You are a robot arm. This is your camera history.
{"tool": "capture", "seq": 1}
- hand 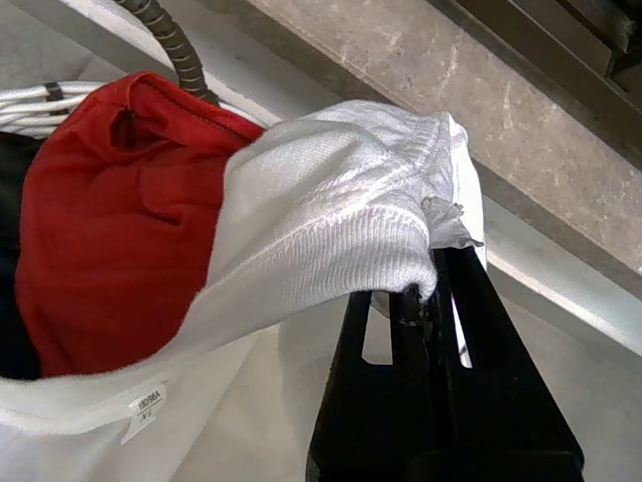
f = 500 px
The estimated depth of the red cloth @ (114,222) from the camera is 228 mm.
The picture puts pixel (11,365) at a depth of 228 mm.
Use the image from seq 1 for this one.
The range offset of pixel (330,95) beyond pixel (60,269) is 193 mm.
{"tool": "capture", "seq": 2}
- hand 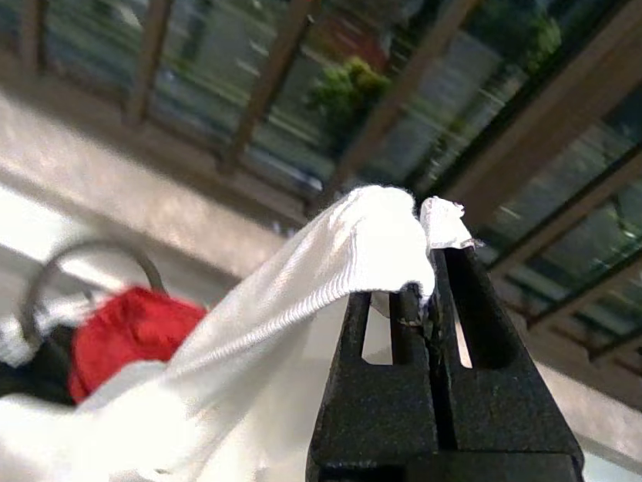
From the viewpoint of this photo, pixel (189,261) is 682 mm away.
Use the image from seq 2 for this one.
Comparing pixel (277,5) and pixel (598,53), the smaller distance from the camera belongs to pixel (598,53).
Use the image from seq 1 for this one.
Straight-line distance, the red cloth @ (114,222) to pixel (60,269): 29 mm.
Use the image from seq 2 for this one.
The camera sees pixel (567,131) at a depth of 517 mm.
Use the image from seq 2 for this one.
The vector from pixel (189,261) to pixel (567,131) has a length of 492 mm.
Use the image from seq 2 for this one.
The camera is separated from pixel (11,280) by 841 mm.
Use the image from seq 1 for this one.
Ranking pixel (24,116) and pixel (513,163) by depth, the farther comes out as pixel (513,163).
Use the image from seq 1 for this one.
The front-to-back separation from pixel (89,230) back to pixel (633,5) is 179 mm.
